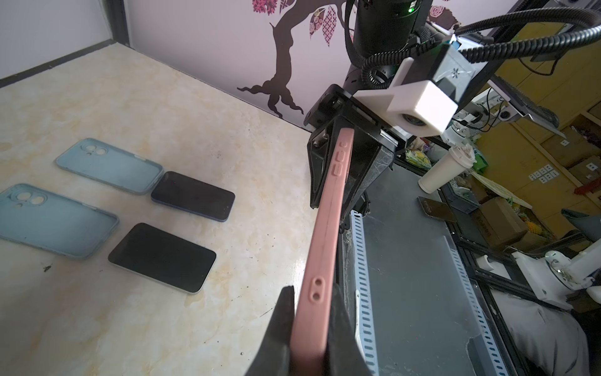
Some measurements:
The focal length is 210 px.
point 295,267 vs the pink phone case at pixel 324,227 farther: Point 295,267.
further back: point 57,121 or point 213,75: Point 213,75.
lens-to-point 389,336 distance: 43.0 cm.
